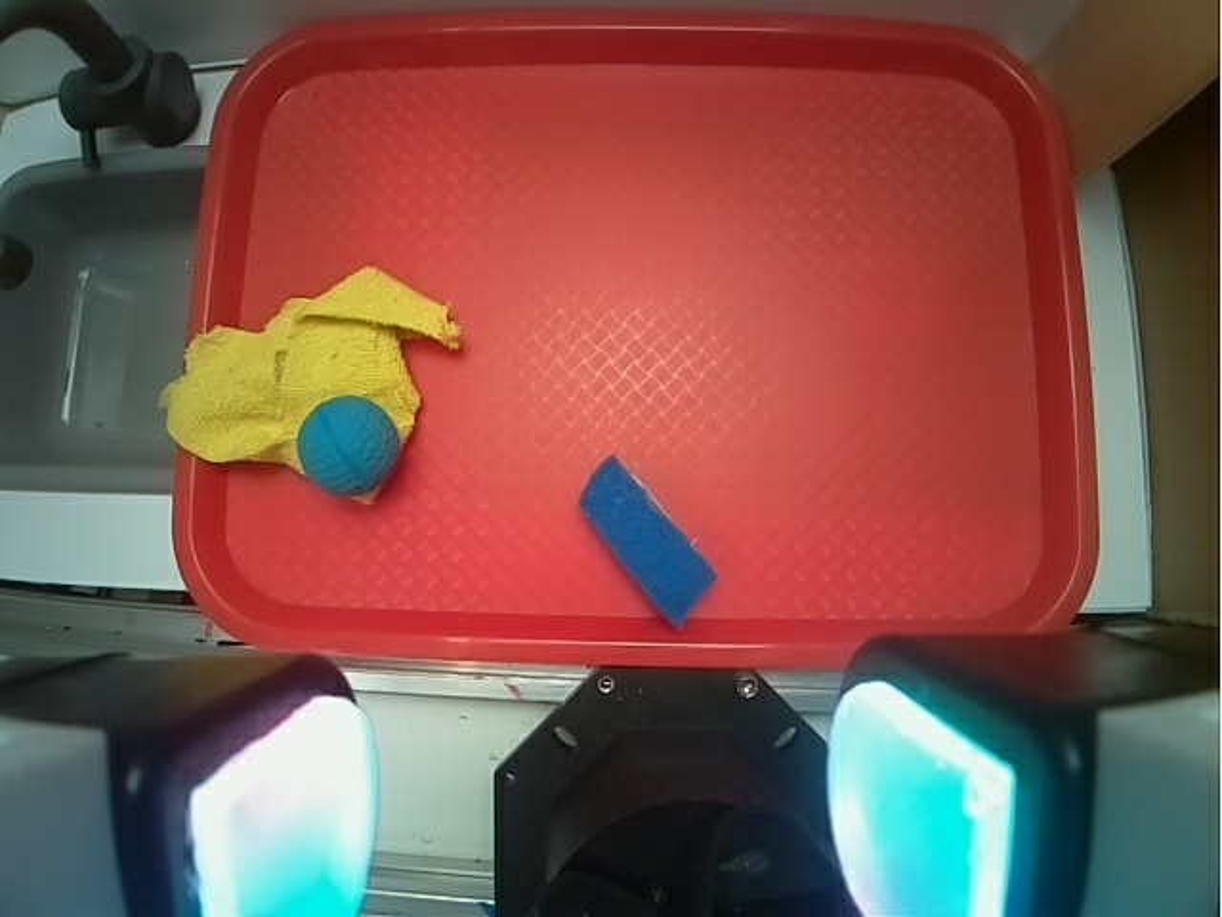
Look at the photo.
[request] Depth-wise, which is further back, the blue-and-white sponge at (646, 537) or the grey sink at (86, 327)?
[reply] grey sink
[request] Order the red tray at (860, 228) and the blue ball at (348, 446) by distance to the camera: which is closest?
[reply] blue ball
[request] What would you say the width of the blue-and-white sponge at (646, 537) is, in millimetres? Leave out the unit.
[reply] 28
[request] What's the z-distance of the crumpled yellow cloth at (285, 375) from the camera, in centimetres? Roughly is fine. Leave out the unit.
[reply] 27
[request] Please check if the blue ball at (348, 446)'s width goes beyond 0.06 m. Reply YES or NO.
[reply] NO
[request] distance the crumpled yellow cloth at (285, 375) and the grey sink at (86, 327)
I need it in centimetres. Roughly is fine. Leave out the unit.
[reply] 16
